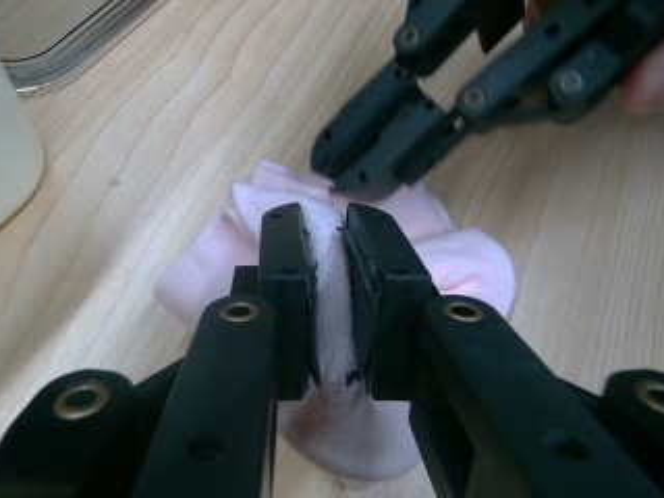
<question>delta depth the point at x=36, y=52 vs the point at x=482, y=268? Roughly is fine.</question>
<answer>Behind the point at x=482, y=268, at a greater camera distance, sits the point at x=36, y=52, by 4 cm.</answer>
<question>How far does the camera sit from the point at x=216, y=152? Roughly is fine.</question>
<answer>Measured from the camera, the point at x=216, y=152 is 18 cm away.</answer>
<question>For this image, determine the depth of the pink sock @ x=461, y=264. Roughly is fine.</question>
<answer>The pink sock @ x=461, y=264 appears at a camera distance of 15 cm.</answer>
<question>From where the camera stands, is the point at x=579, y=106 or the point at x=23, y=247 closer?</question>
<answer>Measured from the camera, the closer of the point at x=579, y=106 and the point at x=23, y=247 is the point at x=579, y=106.</answer>
